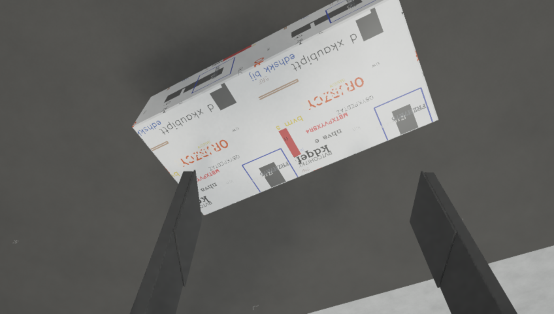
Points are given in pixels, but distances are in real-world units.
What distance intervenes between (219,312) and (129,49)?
0.780 feet

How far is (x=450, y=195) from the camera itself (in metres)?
0.278

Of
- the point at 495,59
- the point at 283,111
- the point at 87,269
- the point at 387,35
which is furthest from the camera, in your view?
the point at 87,269

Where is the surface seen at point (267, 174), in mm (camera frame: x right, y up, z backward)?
(-5, -10, -221)

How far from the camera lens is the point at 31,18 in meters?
0.213

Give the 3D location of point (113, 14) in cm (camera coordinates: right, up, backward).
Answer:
(-8.7, 7.6, -21.1)

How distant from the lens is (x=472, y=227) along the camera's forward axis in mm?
294

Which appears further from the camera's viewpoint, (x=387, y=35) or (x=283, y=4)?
(x=283, y=4)

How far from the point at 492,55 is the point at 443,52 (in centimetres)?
2.8

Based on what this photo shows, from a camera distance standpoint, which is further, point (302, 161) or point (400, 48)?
point (302, 161)

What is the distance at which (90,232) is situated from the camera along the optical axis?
0.299 metres

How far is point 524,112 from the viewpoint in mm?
242

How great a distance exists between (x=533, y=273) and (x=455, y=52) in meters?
1.410

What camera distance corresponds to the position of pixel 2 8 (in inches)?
8.25

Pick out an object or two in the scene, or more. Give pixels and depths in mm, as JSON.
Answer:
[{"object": "box", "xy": [291, 103], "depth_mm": 197}]

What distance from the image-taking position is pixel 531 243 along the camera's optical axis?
11.91 inches

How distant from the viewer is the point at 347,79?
190mm

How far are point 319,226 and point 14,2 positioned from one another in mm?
231
